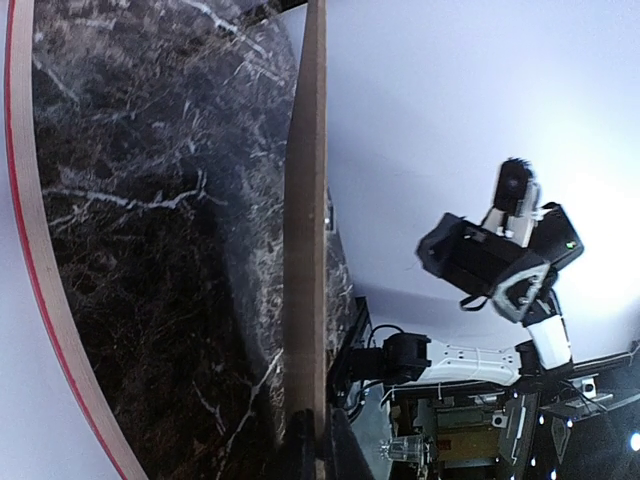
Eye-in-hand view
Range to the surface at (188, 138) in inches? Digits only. 12.3
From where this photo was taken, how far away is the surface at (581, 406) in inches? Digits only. 23.5
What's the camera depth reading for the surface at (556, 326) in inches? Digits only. 16.5
